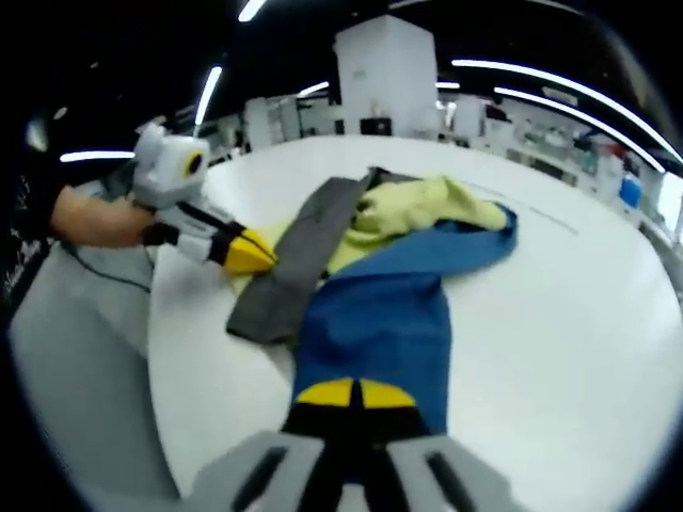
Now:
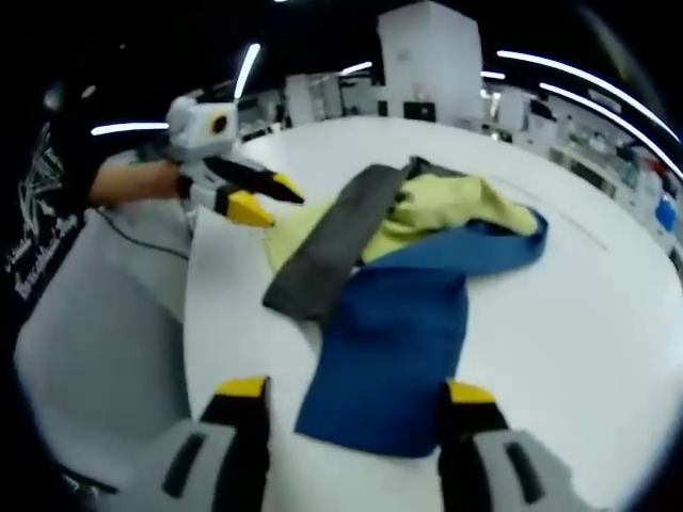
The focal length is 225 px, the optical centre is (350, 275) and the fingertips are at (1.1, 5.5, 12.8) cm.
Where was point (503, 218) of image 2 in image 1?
[471, 215]
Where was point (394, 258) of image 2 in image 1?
[361, 267]
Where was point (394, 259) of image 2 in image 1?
[361, 268]
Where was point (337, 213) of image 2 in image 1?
[298, 230]
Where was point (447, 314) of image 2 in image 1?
[427, 319]
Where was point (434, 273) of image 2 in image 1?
[406, 277]
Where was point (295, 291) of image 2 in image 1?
[258, 315]
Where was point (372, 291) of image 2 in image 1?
[342, 303]
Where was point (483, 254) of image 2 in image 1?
[455, 252]
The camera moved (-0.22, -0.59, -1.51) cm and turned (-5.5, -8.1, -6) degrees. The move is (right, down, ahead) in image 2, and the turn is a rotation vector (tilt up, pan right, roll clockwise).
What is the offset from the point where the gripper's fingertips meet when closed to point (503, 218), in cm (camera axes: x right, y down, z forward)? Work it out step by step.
Same point in image 1: (471, 215)
Lens distortion: too large to triangulate
Depth by eye ~ 20.1 cm
Right of the camera ~ 16.9 cm
Down from the camera ~ -6.3 cm
From the fingertips = (right, down, depth) - fingertips = (16.9, -6.3, 20.1) - (1.1, 5.5, 12.8) = (15.8, -11.8, 7.3) cm
Between the fingers? no
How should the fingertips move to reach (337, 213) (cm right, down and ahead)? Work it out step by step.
Same point in image 1: (298, 230)
Lens distortion: small
Without the rotation = (298, 230) rotated by (5.5, 8.1, 6) degrees = (336, 205)
Parallax in y = 205 - 213 = -8 px, too small to triangulate
Depth by eye ~ 25.7 cm
Right of the camera = (x - centre x) * depth / focal length = (337 - 350) * 25.7 / 225 = -1.5 cm
Down from the camera = (y - centre y) * depth / focal length = (213 - 275) * 25.7 / 225 = -7.1 cm
From the fingertips = (right, down, depth) - fingertips = (-1.5, -7.1, 25.7) - (1.1, 5.5, 12.8) = (-2.6, -12.6, 12.9) cm
Between the fingers? no
